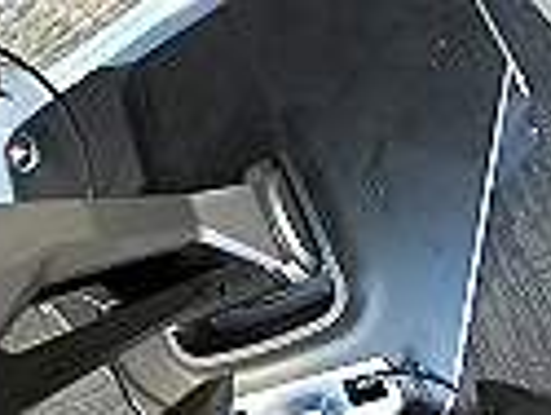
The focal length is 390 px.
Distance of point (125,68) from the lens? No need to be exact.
56 cm.

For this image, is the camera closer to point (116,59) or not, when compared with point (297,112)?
No.

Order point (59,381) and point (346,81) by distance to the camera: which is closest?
Point (59,381).

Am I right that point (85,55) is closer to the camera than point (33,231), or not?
No.

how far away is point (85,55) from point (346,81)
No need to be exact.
60 cm.

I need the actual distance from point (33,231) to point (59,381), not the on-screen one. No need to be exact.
6 cm.

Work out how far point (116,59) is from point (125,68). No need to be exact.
26 cm.

